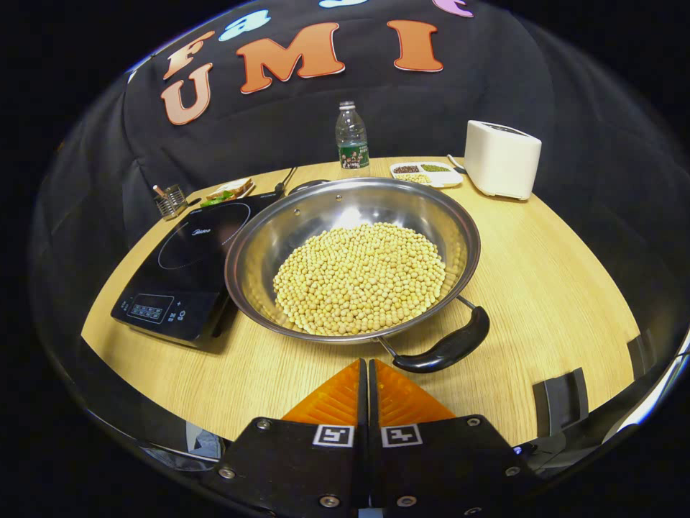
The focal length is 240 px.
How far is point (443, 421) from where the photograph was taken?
62 millimetres

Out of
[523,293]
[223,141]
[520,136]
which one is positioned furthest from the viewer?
[223,141]

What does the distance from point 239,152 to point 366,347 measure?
33.62 inches

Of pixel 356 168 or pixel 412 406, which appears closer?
pixel 412 406

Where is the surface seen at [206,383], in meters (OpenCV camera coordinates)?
(-0.151, 0.146, 0.175)

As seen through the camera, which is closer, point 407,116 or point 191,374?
point 191,374

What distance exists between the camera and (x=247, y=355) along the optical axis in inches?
7.91

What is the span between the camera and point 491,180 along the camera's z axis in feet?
1.13

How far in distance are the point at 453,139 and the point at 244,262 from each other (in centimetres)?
77.1

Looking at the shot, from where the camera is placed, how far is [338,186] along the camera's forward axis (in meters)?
0.30

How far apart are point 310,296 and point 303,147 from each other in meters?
0.67

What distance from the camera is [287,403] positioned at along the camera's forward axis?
0.16 m

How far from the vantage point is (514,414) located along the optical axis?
107mm

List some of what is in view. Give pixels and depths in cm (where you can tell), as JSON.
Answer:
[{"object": "wide steel pot", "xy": [263, 238], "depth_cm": 27.5}, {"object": "white toaster", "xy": [502, 159], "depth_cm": 30.6}, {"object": "black loop handle", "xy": [447, 348], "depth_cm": 12.1}, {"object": "sandwich", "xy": [227, 193], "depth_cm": 49.7}, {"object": "water bottle", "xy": [350, 137]}, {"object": "small wire holder", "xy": [169, 201]}]

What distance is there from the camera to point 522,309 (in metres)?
0.19

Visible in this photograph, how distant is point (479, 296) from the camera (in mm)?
215

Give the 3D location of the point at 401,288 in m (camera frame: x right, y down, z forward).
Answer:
(0.057, 0.034, 0.226)

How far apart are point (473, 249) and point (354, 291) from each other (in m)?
0.13
